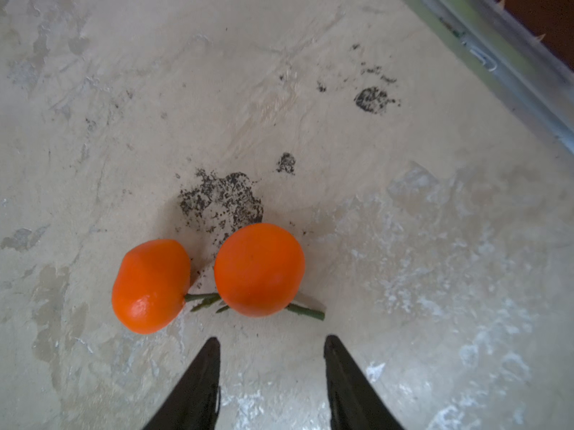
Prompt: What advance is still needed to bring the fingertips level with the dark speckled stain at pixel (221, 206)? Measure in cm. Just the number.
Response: 7

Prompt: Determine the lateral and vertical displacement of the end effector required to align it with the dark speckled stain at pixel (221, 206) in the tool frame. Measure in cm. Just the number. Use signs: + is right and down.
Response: [-3, -3]

